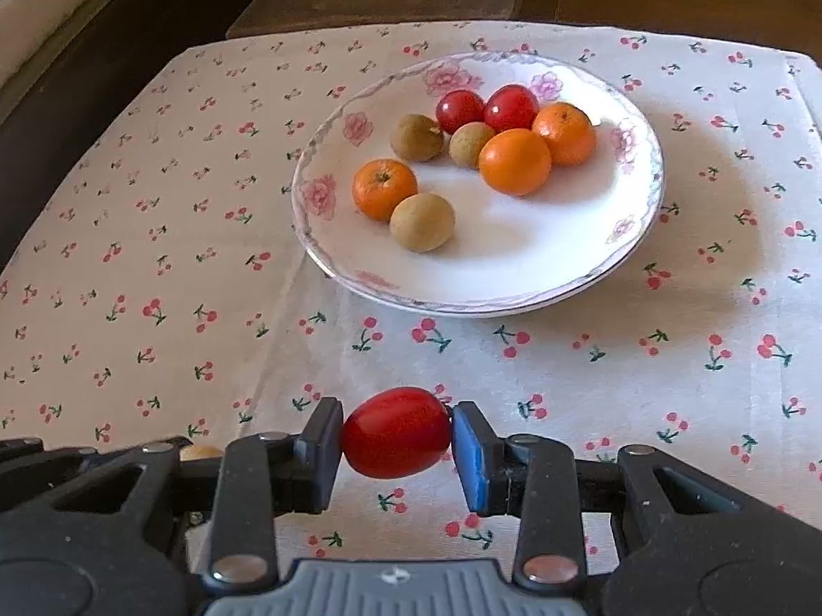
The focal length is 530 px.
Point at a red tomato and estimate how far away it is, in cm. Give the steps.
Location: (398, 432)
Edges: (376, 394), (416, 473)
Span in pixels = √((416 - 376)² + (473 - 394)²) = 89 px
Physical span ≈ 2.3 cm
Depth = focal length × physical span / span in pixels = 530 × 2.3 / 89 = 13.7 cm
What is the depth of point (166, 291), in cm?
28.9
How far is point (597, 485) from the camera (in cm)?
8.7
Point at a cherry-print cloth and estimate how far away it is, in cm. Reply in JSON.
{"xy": [162, 300], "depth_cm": 28.5}
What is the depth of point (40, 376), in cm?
27.2
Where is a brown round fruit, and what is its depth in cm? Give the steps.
Location: (423, 221)
Edges: (389, 222), (454, 222)
Span in pixels = 454 - 389 = 65 px
Physical span ≈ 3.0 cm
Depth = focal length × physical span / span in pixels = 530 × 3.0 / 65 = 24.5 cm
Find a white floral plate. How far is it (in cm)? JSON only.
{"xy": [513, 253], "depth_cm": 24.7}
